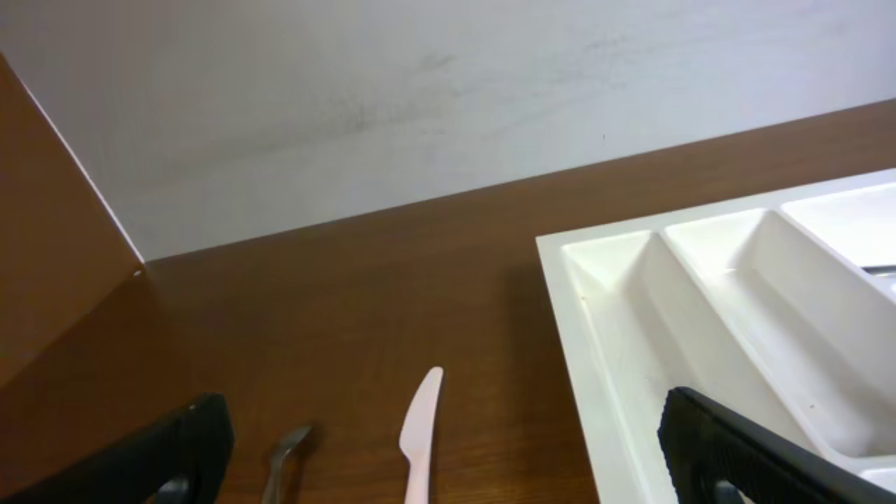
Input: The pale plastic knife: offset from the fingertips, in the hand frame? Give it in centimetres.
Output: 2.2 cm left; 16.4 cm down; 13.7 cm forward
Input: How far ahead of the fingertips, along the approach axis, is the thin metal utensil seen at (290, 440)? Give it in centimetres.
Output: 15.0 cm
Input: gripper to the thin metal utensil seen at (290, 440): go left or go right?
Output: Left
Input: Figure out if the end effector must move up or down in its own image frame to point at the thin metal utensil seen at (290, 440).
Output: Down
